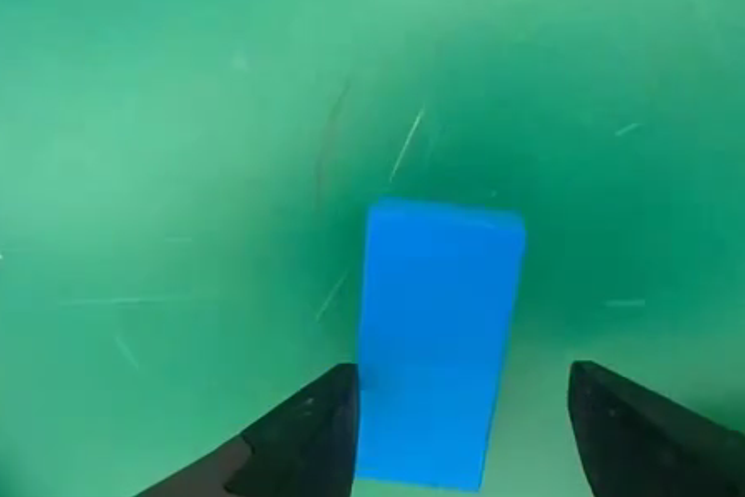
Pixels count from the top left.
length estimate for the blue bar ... 5.8 cm
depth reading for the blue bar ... 10.3 cm
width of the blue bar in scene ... 2.9 cm
